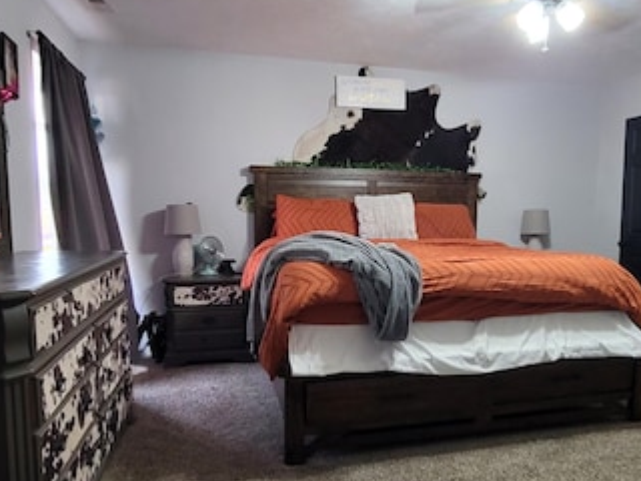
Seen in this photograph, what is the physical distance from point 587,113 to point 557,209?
962 millimetres

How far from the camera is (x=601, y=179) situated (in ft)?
16.0

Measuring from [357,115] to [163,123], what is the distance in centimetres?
156

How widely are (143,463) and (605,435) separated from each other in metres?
2.17

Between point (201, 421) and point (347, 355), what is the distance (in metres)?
1.00

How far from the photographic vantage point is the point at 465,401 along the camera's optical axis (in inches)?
93.9

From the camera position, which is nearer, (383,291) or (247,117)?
(383,291)

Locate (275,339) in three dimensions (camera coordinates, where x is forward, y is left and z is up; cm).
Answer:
(217, 18, -42)

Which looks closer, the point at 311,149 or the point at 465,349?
the point at 465,349

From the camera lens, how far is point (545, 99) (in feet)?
15.9

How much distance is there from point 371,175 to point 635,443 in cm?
274

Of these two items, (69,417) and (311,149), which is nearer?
(69,417)

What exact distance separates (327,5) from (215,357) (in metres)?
2.48

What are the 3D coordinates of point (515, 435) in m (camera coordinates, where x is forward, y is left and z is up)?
(2.43, -0.96, -0.96)

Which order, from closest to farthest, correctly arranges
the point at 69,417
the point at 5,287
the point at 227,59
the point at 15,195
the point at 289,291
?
1. the point at 5,287
2. the point at 69,417
3. the point at 289,291
4. the point at 15,195
5. the point at 227,59

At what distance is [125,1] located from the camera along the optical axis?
10.5 feet

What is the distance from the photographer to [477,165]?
186 inches

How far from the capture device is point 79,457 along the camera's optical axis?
5.83 ft

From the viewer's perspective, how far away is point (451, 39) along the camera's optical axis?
3655mm

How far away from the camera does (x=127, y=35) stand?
3852 millimetres

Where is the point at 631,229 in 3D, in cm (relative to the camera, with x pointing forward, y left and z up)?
(434, -272, 9)

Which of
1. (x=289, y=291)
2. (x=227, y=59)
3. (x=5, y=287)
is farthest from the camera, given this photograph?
(x=227, y=59)

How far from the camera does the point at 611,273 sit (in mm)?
2499
